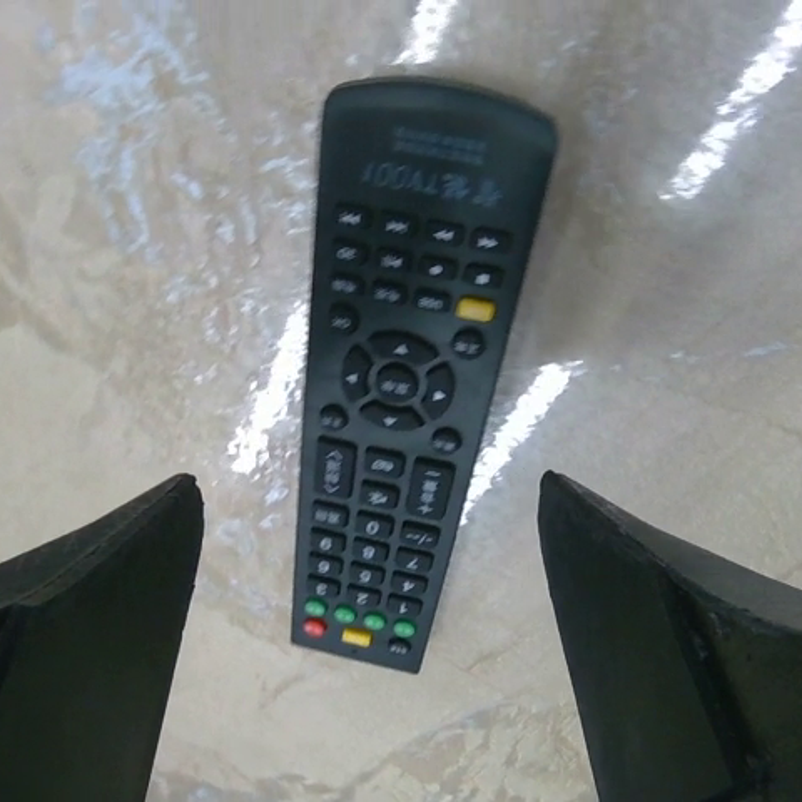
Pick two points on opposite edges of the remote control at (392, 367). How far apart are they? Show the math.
True span ≈ 4.5 cm
Edge pixels: (307, 346), (492, 392)
Span in the image = √((492 − 307)² + (392 − 346)²) = 191 px
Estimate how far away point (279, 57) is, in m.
0.147
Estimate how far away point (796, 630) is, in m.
0.061
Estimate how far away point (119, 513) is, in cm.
11.7
